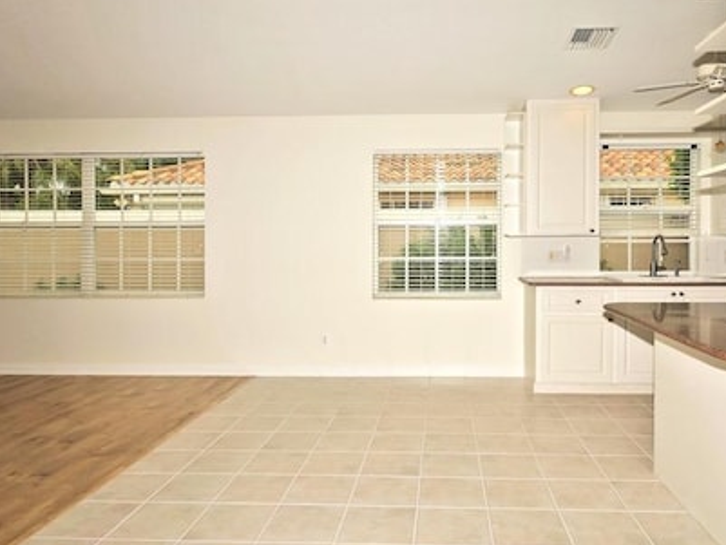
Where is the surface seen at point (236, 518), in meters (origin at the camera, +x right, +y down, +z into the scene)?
(-0.53, 1.05, 2.38)

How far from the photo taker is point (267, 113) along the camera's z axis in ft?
16.6

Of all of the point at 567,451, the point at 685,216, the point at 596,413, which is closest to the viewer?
the point at 567,451

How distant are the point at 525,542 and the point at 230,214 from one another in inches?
160

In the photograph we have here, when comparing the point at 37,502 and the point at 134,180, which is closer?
the point at 37,502

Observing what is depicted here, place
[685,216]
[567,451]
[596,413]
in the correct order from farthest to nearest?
[685,216]
[596,413]
[567,451]

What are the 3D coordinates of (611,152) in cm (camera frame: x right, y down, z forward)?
(232, -111, 480)

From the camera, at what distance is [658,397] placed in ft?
8.31

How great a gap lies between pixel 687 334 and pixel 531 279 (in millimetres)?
2679

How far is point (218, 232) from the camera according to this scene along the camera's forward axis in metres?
5.30

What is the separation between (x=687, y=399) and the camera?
85.8 inches

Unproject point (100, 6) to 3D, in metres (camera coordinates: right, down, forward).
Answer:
(-1.42, -1.46, 3.12)

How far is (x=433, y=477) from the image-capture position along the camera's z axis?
107 inches

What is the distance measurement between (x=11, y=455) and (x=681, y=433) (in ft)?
11.6

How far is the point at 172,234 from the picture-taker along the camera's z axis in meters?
5.40

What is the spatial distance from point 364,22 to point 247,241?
2.66 metres

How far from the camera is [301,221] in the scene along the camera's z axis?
519 cm

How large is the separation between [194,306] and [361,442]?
8.81ft

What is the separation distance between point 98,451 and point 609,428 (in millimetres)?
3108

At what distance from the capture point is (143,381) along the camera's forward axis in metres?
5.11

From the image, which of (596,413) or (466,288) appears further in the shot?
(466,288)

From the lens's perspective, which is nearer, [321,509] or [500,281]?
[321,509]

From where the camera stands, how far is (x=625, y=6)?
279cm
